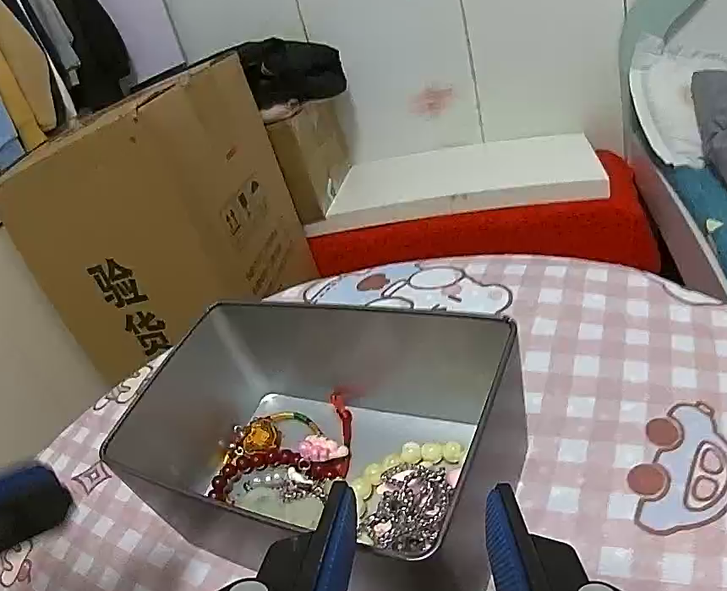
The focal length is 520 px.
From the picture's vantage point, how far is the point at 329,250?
1.18 metres

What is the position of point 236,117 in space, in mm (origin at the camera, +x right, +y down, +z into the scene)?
(-232, -325, 891)

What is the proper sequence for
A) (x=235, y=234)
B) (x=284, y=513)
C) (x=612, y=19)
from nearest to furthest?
(x=284, y=513) → (x=235, y=234) → (x=612, y=19)

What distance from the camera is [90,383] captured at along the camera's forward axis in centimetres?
103.7

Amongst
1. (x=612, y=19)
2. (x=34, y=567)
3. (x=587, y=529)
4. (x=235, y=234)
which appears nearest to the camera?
(x=587, y=529)

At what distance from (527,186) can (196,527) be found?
1.02 metres

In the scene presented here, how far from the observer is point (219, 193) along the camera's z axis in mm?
817

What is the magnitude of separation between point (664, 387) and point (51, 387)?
3.540ft

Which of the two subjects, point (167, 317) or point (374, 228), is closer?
point (167, 317)

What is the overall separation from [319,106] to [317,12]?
25.9 centimetres

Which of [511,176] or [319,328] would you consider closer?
[319,328]

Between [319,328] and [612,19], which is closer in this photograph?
[319,328]

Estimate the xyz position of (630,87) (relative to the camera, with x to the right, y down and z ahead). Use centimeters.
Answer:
(61.1, -51.8, 106.0)

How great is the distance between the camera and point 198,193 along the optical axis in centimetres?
76.1

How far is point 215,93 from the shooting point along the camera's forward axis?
83.1 centimetres

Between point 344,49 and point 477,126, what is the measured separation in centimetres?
39.6

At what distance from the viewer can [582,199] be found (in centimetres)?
102.7

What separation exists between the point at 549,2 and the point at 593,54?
17.1 centimetres

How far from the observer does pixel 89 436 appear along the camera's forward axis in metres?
0.30

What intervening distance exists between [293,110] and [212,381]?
3.117ft

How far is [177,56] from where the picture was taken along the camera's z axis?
4.084 feet

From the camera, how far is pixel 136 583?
200 millimetres

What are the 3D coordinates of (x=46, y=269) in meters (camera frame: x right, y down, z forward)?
(-0.613, -0.070, 0.876)
